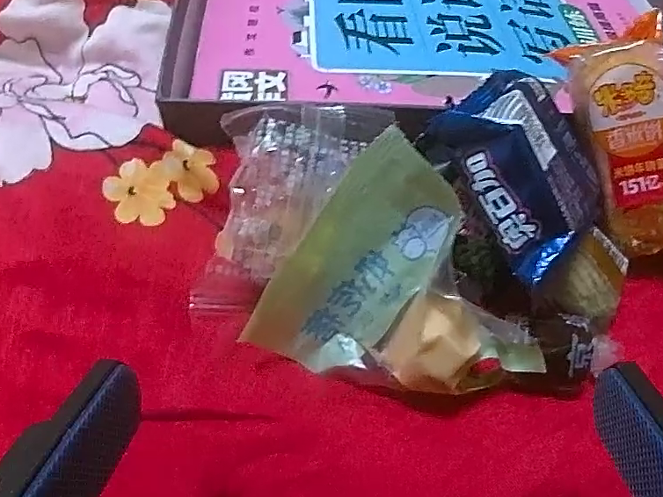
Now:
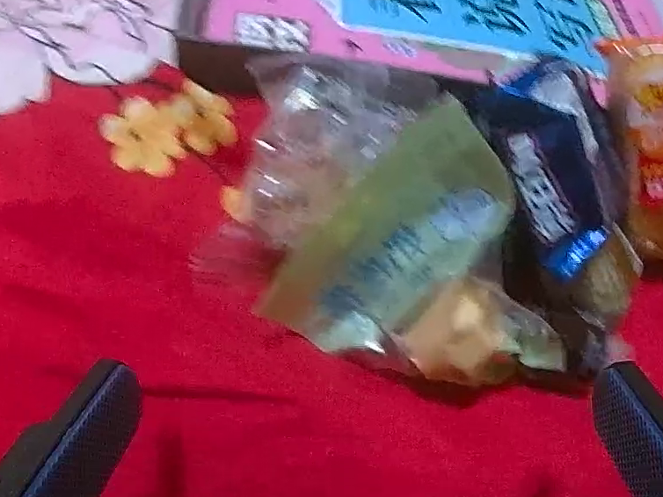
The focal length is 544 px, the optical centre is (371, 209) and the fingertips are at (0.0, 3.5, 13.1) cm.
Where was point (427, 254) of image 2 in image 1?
[395, 274]
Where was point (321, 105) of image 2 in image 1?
[282, 149]
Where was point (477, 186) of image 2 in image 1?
[429, 206]
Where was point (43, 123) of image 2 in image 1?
[49, 189]
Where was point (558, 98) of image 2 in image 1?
[507, 112]
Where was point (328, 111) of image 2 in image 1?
[289, 154]
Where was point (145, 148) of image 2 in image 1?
[141, 203]
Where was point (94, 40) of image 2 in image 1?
[90, 110]
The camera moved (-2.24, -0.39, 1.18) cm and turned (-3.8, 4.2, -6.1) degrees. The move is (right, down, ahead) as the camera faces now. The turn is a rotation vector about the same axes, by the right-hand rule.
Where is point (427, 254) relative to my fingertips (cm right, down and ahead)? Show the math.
Same point in image 1: (395, 274)
Lens distortion: small
Corrected for the turn = (395, 274) rotated by (3.8, -4.2, 6.1) degrees = (350, 238)
Parallax in x = 350 - 427 = -77 px
Pixels from centre = 350 - 371 = -21 px
Depth = (focal length * move right - pixels from centre * move ahead) / parallax = (544 * (-2.24) - (-21) * 1.18) / (-77) = (-1218.56 - (-24.78)) / (-77) = -1193.78 / (-77) = 15.5 cm
Right of the camera = (x - centre x) * depth / focal length = (427 - 371) * 15.5 / 544 = 1.6 cm
Down from the camera = (y - centre y) * depth / focal length = (254 - 209) * 15.5 / 544 = 1.3 cm
Offset = (right, down, depth) - fingertips = (1.6, 1.3, 15.5) - (0.0, 3.5, 13.1) = (1.6, -2.2, 2.4) cm
Would the fingertips close on that exact spot? no
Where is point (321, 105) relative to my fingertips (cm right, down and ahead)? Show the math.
Same point in image 1: (282, 149)
Lens distortion: small
Corrected for the turn = (282, 149) rotated by (3.8, -4.2, 6.1) degrees = (248, 100)
Parallax in x = 248 - 321 = -73 px
Pixels from centre = 248 - 371 = -123 px
Depth = (focal length * move right - pixels from centre * move ahead) / parallax = (544 * (-2.24) - (-123) * 1.18) / (-73) = (-1218.56 - (-145.14)) / (-73) = -1073.42 / (-73) = 14.7 cm
Right of the camera = (x - centre x) * depth / focal length = (321 - 371) * 14.7 / 544 = -1.4 cm
Down from the camera = (y - centre y) * depth / focal length = (105 - 209) * 14.7 / 544 = -2.8 cm
Offset = (right, down, depth) - fingertips = (-1.4, -2.8, 14.7) - (0.0, 3.5, 13.1) = (-1.4, -6.3, 1.6) cm
Would the fingertips close on that exact spot? no
